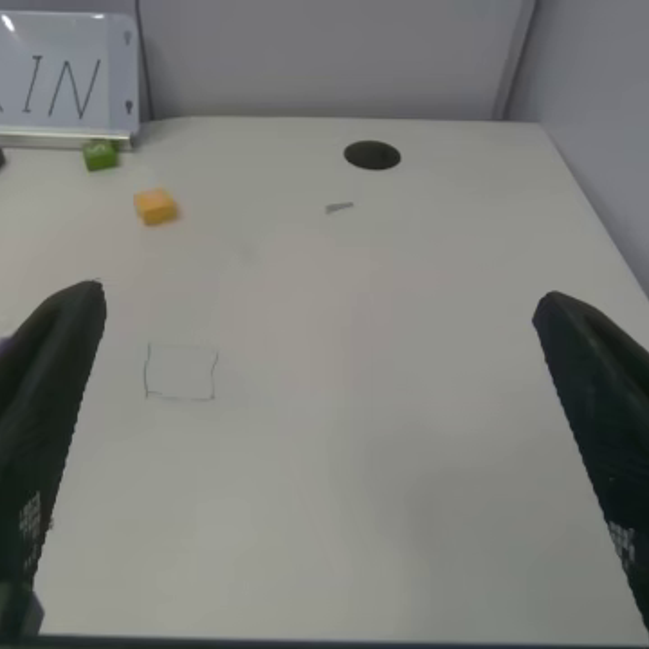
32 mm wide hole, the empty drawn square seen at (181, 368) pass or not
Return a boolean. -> False
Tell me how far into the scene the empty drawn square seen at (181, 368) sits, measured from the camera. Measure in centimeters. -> 40.6 cm.
